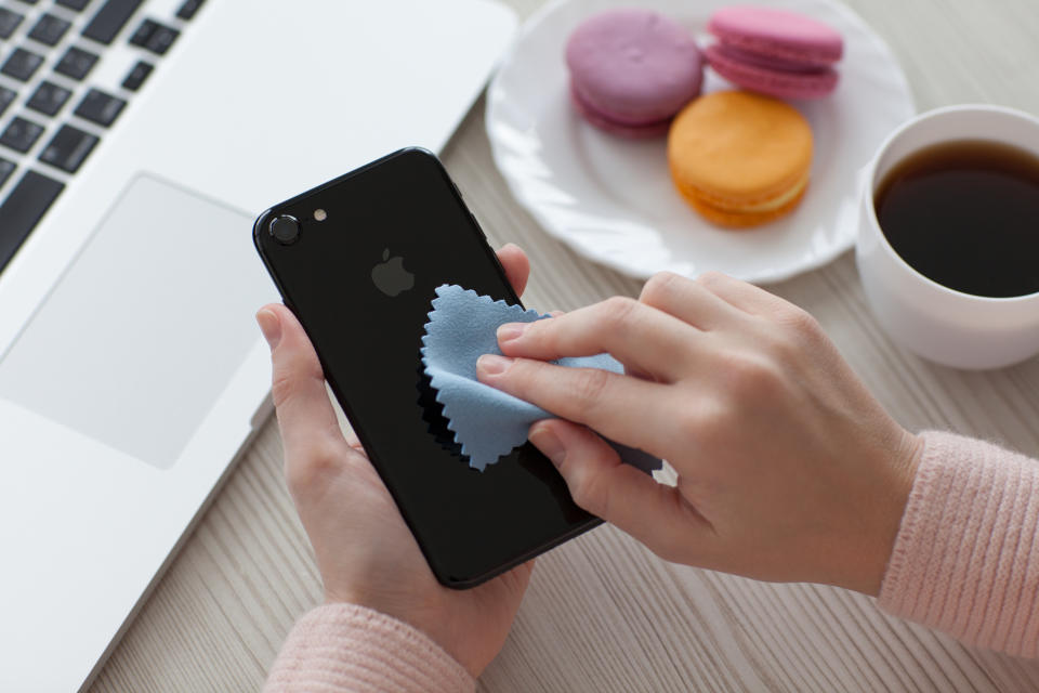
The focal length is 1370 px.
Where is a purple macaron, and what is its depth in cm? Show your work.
Location: (632, 70)
Endpoints: (566, 63), (702, 80)
Span in pixels = √((702 - 566)² + (80 - 63)²) = 137 px
True span ≈ 5.0 cm
Depth = focal length × true span / span in pixels = 1370 × 5.0 / 137 = 50.0 cm
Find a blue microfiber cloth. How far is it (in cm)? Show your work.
Location: (478, 401)
Endpoints: (431, 321), (649, 472)
Span in pixels = √((649 - 431)² + (472 - 321)²) = 265 px
True span ≈ 7.7 cm
Depth = focal length × true span / span in pixels = 1370 × 7.7 / 265 = 39.8 cm
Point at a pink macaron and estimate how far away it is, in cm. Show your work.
Location: (775, 51)
Endpoints: (707, 29), (836, 70)
Span in pixels = √((836 - 707)² + (70 - 29)²) = 135 px
True span ≈ 4.8 cm
Depth = focal length × true span / span in pixels = 1370 × 4.8 / 135 = 48.7 cm
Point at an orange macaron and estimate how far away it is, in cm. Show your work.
Location: (740, 157)
Endpoints: (668, 139), (807, 174)
Span in pixels = √((807 - 668)² + (174 - 139)²) = 143 px
True span ≈ 5.1 cm
Depth = focal length × true span / span in pixels = 1370 × 5.1 / 143 = 48.9 cm
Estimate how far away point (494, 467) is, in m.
0.397
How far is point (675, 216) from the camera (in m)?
0.498
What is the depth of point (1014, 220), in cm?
43.9
